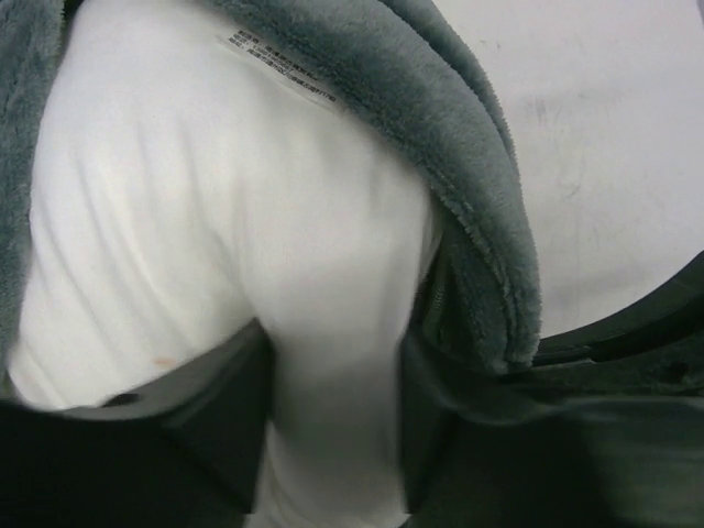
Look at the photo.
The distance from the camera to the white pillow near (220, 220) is 12.1cm.
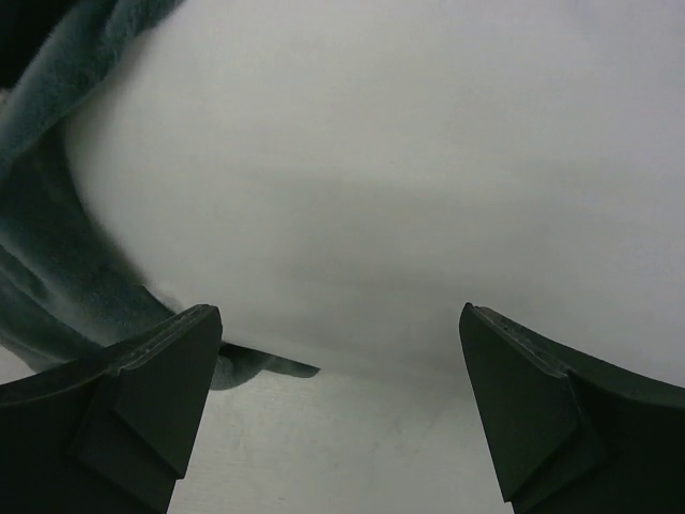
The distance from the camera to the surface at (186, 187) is 19.7cm.
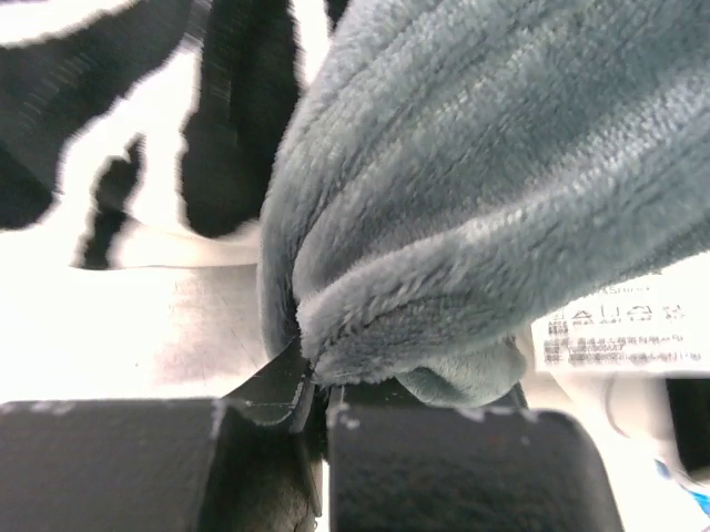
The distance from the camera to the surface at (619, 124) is 6.6cm.
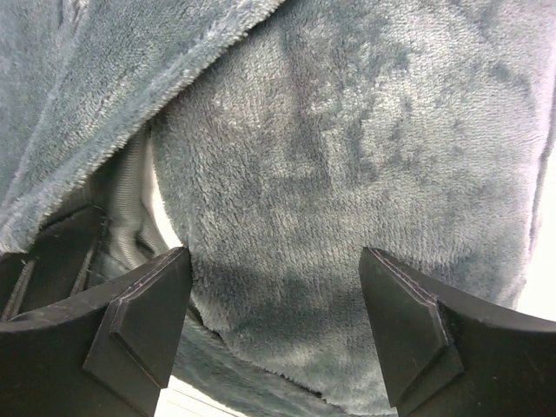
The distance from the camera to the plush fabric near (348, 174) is 13.7cm.
